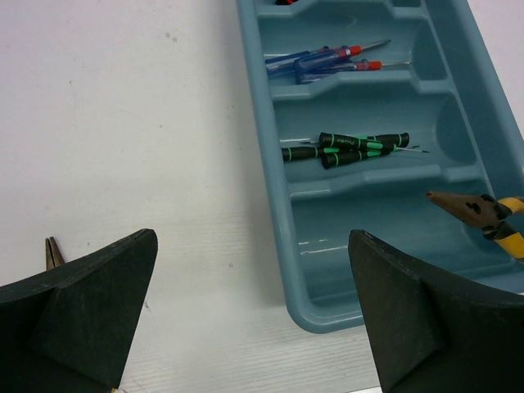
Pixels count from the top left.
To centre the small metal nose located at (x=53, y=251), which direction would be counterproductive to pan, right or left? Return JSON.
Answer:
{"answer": "right"}
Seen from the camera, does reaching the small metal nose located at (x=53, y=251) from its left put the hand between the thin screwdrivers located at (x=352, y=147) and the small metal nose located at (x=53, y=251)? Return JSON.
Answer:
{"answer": "no"}
